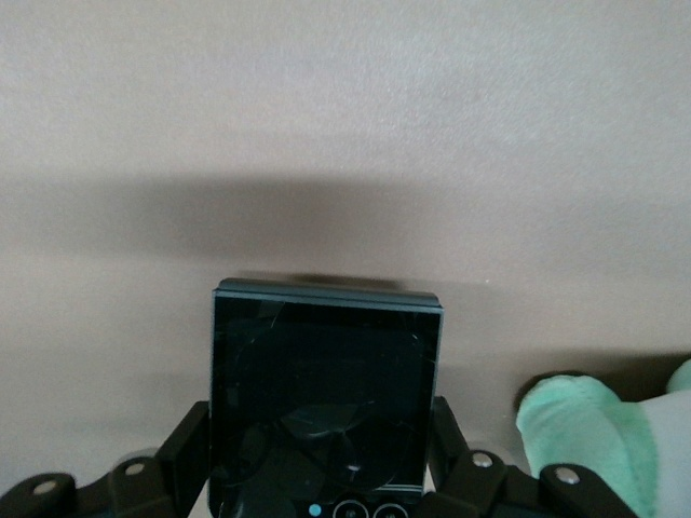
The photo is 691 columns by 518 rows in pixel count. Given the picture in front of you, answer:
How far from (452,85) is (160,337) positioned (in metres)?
0.14

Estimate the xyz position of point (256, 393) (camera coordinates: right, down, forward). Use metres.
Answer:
(-0.028, 0.041, 0.129)

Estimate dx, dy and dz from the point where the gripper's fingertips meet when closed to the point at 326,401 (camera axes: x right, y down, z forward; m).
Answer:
(0.004, -0.016, -0.035)

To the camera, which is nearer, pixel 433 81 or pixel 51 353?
pixel 433 81

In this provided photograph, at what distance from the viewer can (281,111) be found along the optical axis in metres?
0.14

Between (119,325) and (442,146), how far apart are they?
14.1 centimetres

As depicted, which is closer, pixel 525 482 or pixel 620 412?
pixel 525 482

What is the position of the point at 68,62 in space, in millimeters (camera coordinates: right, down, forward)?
(-95, -68, 141)

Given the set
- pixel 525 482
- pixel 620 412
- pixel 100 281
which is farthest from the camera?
pixel 100 281

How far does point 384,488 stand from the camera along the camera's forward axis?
0.13 m

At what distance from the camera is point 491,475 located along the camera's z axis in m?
0.10

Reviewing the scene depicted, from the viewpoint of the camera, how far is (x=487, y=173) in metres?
0.15

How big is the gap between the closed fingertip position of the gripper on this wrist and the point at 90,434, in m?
0.10

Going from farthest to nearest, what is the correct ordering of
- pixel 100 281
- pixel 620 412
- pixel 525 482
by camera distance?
pixel 100 281 → pixel 620 412 → pixel 525 482

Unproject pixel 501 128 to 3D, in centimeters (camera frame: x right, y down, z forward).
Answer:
(5.3, -4.6, 14.5)

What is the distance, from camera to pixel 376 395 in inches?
5.06

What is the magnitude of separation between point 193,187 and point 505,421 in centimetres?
15.4

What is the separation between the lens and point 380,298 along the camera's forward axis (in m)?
0.13

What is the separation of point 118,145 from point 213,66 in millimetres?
44

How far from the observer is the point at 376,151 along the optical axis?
147 millimetres

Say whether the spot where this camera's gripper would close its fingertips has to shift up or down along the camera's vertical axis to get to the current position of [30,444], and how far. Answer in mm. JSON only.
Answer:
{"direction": "down", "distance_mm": 19}

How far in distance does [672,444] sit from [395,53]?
0.474 feet

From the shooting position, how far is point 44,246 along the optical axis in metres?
0.16

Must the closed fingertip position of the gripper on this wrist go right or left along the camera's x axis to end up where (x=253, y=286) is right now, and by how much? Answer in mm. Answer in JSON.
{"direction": "left", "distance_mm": 18}

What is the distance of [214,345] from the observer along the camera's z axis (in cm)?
12.8

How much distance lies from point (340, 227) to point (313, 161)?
2.5 cm

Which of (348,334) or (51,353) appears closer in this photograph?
(348,334)
